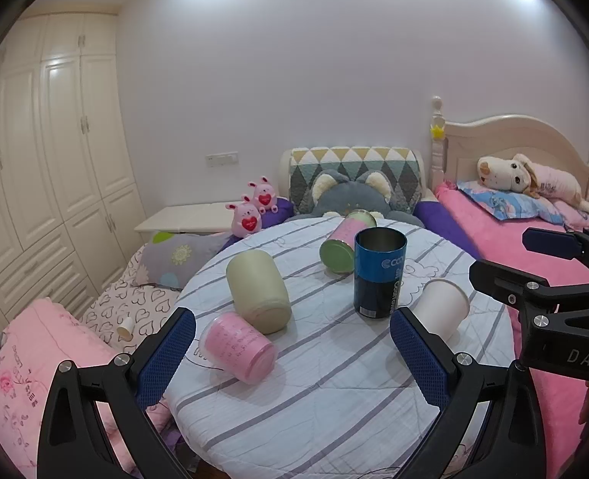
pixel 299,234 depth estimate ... 52 cm
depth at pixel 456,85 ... 83 cm
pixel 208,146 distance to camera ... 136 cm
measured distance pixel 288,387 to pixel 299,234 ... 35 cm
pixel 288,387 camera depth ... 22 cm
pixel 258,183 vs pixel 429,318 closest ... pixel 429,318
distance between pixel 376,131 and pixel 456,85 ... 56 cm
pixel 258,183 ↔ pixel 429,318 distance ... 92 cm
